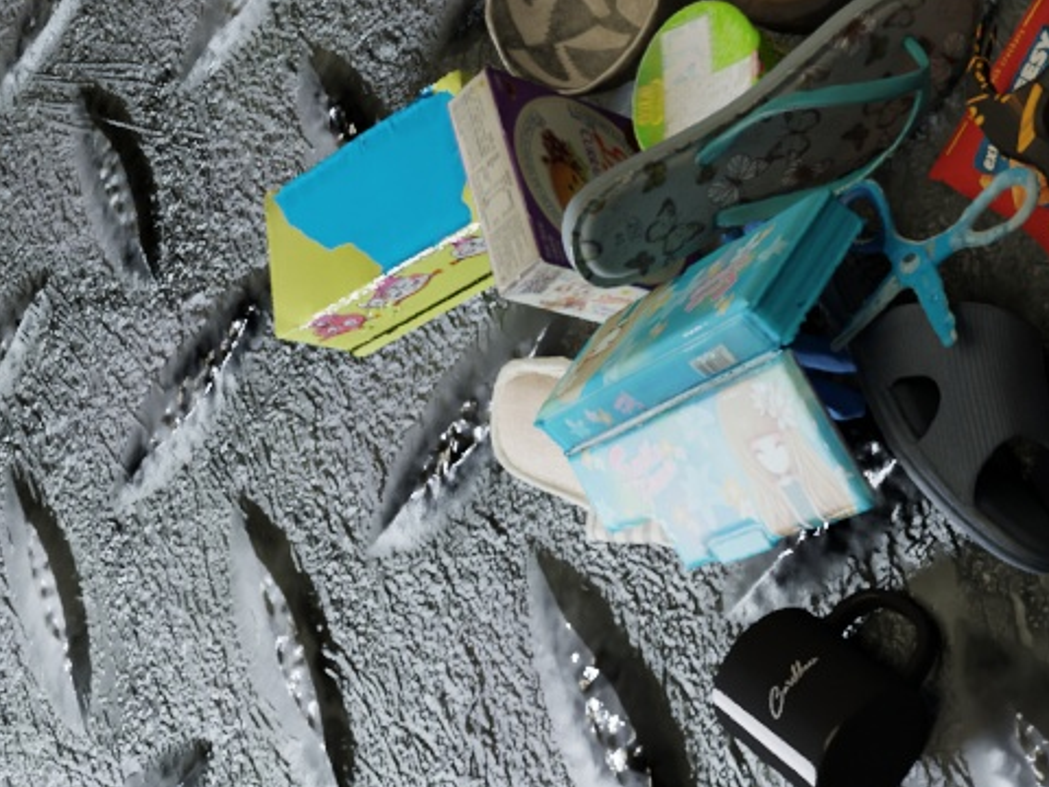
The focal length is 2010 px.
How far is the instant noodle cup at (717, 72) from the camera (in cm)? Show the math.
Endpoints: (639, 148), (789, 42)
Real span ≈ 10.5 cm
Span in the image = √((789 − 639)² + (148 − 42)²) = 184 px
Depth = focal length × real span ÷ span in the image = 2010 × 10.5 ÷ 184 = 114.7 cm
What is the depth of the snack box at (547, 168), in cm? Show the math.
Endpoints: (530, 81), (588, 320)
Real span ≈ 14.8 cm
Span in the image = √((588 − 530)² + (320 − 81)²) = 246 px
Depth = focal length × real span ÷ span in the image = 2010 × 14.8 ÷ 246 = 120.9 cm
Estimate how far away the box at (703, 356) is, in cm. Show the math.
Endpoints: (763, 218), (761, 553)
Real span ≈ 17.4 cm
Span in the image = √((763 − 761)² + (553 − 218)²) = 335 px
Depth = focal length × real span ÷ span in the image = 2010 × 17.4 ÷ 335 = 104.4 cm
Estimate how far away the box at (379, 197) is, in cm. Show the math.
Endpoints: (459, 75), (280, 338)
Real span ≈ 21.9 cm
Span in the image = √((459 − 280)² + (338 − 75)²) = 318 px
Depth = focal length × real span ÷ span in the image = 2010 × 21.9 ÷ 318 = 138.4 cm
